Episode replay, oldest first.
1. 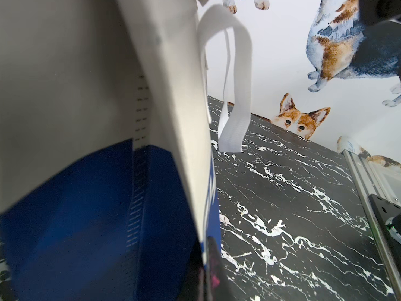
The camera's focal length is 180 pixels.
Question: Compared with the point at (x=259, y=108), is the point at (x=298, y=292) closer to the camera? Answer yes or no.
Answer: yes

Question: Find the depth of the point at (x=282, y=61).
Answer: 55.7cm

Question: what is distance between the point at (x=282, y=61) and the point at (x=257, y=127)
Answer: 21.7cm

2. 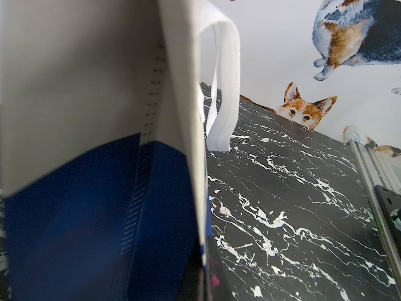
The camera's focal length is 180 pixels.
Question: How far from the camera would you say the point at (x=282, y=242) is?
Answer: 26.7cm

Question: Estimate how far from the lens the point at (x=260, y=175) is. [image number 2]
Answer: 35.7cm

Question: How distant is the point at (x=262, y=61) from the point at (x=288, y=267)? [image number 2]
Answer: 54.3cm

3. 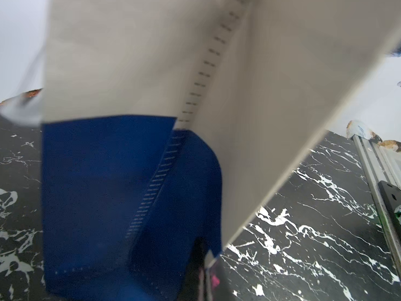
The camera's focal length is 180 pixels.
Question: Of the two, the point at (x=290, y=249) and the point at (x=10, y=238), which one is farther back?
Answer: the point at (x=290, y=249)

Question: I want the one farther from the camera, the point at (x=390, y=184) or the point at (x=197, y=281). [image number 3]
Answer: the point at (x=390, y=184)

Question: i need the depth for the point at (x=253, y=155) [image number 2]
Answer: 39.8cm

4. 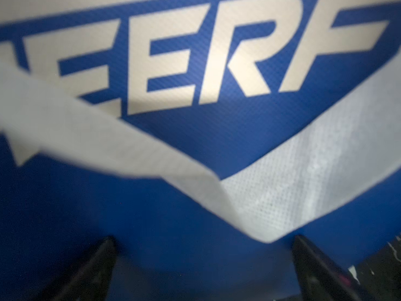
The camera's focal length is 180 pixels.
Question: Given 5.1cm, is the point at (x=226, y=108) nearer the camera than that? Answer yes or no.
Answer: no

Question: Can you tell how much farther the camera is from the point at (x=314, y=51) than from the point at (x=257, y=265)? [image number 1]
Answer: 26.9cm

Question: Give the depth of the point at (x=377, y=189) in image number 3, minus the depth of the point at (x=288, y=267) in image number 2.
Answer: 14.7cm

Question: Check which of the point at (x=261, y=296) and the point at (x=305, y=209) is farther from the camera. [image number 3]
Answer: the point at (x=305, y=209)

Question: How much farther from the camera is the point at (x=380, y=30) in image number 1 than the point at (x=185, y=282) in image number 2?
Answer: 36.5cm

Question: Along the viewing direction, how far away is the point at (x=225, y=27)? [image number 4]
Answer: 5.2cm

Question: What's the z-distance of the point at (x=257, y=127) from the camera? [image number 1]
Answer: 54.8cm

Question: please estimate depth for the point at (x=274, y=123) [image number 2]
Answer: 53.8cm

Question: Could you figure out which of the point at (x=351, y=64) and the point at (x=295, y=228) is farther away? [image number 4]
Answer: the point at (x=295, y=228)

